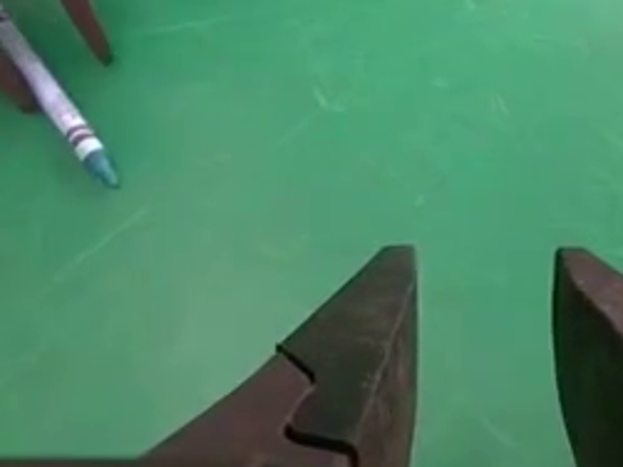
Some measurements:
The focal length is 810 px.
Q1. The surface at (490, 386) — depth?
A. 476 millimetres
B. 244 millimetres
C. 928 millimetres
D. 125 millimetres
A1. B. 244 millimetres

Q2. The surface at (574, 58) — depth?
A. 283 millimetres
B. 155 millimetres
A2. A. 283 millimetres

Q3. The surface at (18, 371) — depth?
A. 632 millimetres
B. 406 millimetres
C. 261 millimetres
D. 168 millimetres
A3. C. 261 millimetres

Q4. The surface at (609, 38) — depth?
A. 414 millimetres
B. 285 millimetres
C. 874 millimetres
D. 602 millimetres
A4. B. 285 millimetres

